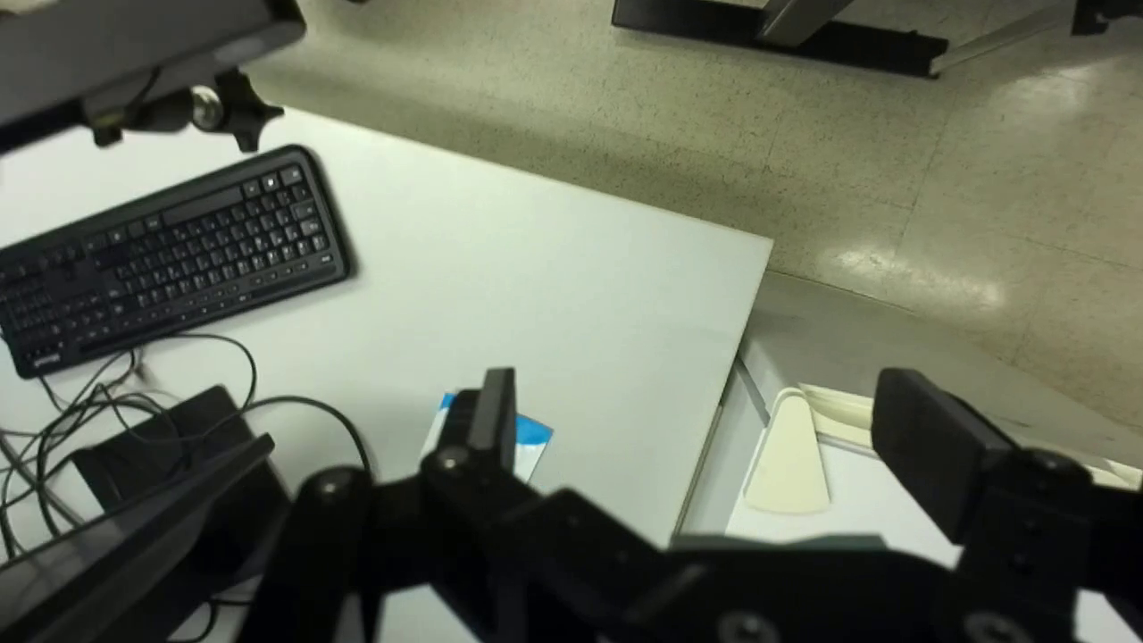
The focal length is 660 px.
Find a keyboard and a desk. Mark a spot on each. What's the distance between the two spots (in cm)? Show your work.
Keyboard: pixel (178, 249), depth ≈ 76.5 cm
Desk: pixel (554, 268), depth ≈ 76.3 cm
Gap in the image plane ≈ 43.9 cm
Depth gap = 76.5 − 76.3 = 0.2 cm
Distance = √(gap in the image plane² + depth gap²) = √(43.9² + 0.2²) = 43.9 cm
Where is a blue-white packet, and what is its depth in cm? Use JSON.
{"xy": [534, 434], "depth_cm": 81.2}
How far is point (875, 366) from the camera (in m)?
0.803
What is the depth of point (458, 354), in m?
0.801
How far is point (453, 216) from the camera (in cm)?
76.4
